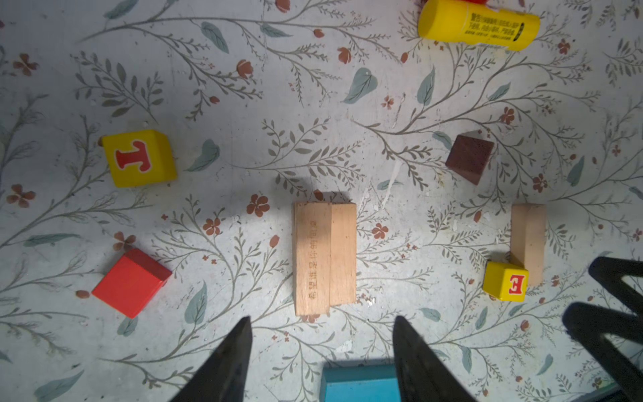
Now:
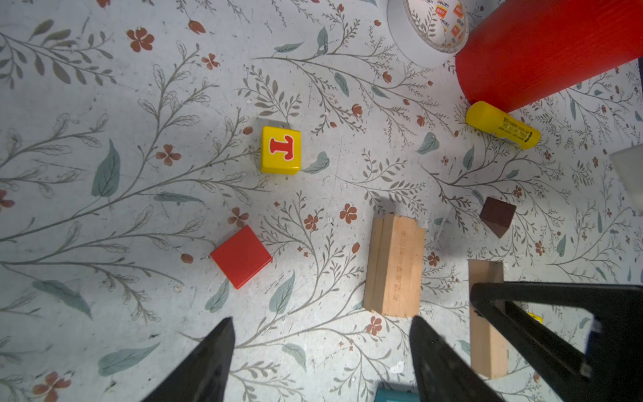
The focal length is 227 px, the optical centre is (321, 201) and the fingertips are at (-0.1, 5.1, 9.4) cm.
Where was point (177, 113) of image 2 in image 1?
[12, 144]
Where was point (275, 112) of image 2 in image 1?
[132, 107]
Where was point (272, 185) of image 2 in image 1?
[152, 197]
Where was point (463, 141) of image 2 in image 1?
[416, 66]
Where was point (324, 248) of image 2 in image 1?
[234, 250]
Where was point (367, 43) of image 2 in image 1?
out of view
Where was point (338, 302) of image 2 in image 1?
[263, 300]
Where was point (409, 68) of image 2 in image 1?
out of view
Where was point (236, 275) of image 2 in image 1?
[130, 303]
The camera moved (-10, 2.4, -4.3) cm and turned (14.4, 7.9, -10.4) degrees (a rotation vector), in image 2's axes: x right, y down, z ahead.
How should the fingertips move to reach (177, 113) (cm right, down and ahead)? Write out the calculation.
In image 1: (12, 144)
Lens distortion: small
Corrected for the turn = (12, 144) rotated by (-14.4, -7.9, 10.4) degrees = (-55, 130)
Disparity in x = -55 − 177 = -232 px
Pixels from centre = -55 − 321 = -376 px
Depth = (focal length × move right − pixels from centre × move ahead) ÷ disparity = (227 × (-10) − (-376) × (-4.3)) ÷ (-232) = (-2270 − 1616.8) ÷ (-232) = -3886.8 ÷ (-232) = 16.8 cm
Right of the camera ≈ -10.7 cm
Down from the camera ≈ -6.1 cm
Offset = (right, down, depth) − fingertips = (-10.7, -6.1, 16.8) − (-0.1, 5.1, 9.4) = (-10.6, -11.2, 7.4) cm
Would closing now pinch that exact spot? no
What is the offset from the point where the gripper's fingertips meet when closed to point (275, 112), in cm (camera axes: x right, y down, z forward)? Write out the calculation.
In image 1: (132, 107)
Lens distortion: small
Corrected for the turn = (132, 107) rotated by (-14.4, -7.9, 10.4) degrees = (110, 126)
Disparity in x = 110 − 275 = -165 px
Pixels from centre = 110 − 321 = -211 px
Depth = (focal length × move right − pixels from centre × move ahead) ÷ disparity = (227 × (-10) − (-211) × (-4.3)) ÷ (-165) = (-2270 − 907.3) ÷ (-165) = -3177.3 ÷ (-165) = 19.3 cm
Right of the camera ≈ -3.9 cm
Down from the camera ≈ -7.0 cm
Offset = (right, down, depth) − fingertips = (-3.9, -7.0, 19.3) − (-0.1, 5.1, 9.4) = (-3.8, -12.1, 9.9) cm
Would closing now pinch that exact spot? no
